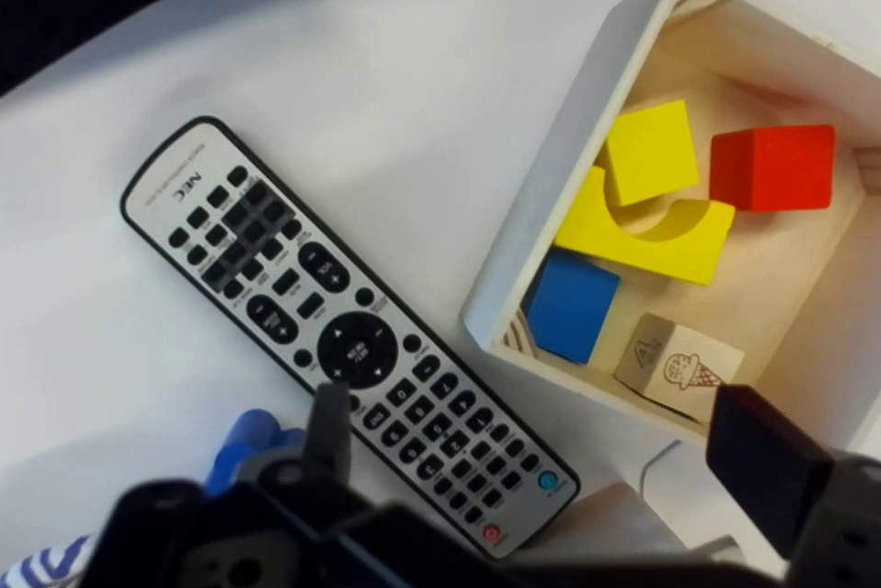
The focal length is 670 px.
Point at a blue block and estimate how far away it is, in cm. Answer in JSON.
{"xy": [569, 307], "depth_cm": 25.6}
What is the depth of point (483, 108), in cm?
25.3
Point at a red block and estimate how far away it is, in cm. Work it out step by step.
Pixel: (780, 169)
Edges: (770, 127), (774, 212)
Apparent span = sqrt((774 - 770)**2 + (212 - 127)**2) = 85 px
Real span ~ 3.0 cm
Distance from the camera = focal length * real span / apparent span = 670 * 3.0 / 85 = 23.6 cm
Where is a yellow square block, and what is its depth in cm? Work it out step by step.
Pixel: (652, 150)
Edges: (603, 165), (692, 142)
Apparent span = sqrt((692 - 603)**2 + (165 - 142)**2) = 92 px
Real span ~ 3.2 cm
Distance from the camera = focal length * real span / apparent span = 670 * 3.2 / 92 = 23.3 cm
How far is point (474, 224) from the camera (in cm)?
26.1
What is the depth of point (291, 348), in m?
0.244
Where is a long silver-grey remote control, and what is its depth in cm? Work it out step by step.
Pixel: (352, 343)
Edges: (155, 152), (536, 532)
Apparent span = sqrt((536 - 155)**2 + (532 - 152)**2) = 538 px
Real span ~ 19.9 cm
Distance from the camera = focal length * real span / apparent span = 670 * 19.9 / 538 = 24.8 cm
